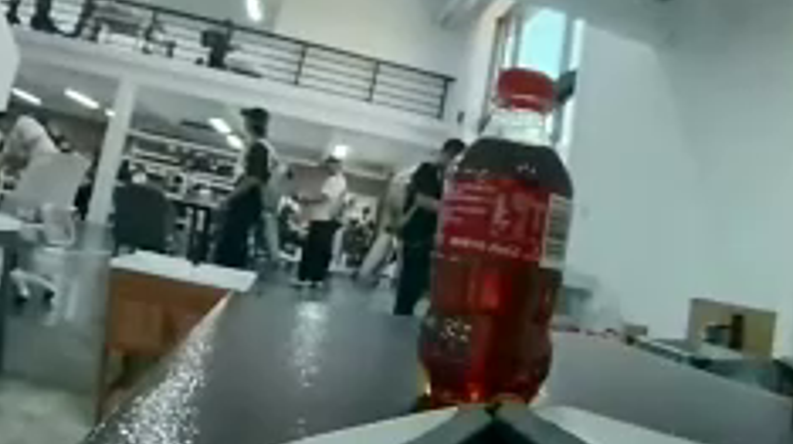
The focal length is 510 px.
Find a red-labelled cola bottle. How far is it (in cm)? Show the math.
Position in the image: (493, 249)
Endpoints: (438, 229), (565, 247)
Size in the image = sqrt((565 - 438)^2 + (247 - 229)^2) = 128 px
Actual size: about 5.7 cm
Depth = focal length * actual size / size in the image = 510 * 5.7 / 128 = 22.7 cm
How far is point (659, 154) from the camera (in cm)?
306.6
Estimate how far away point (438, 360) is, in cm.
21.8
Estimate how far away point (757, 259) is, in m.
2.279
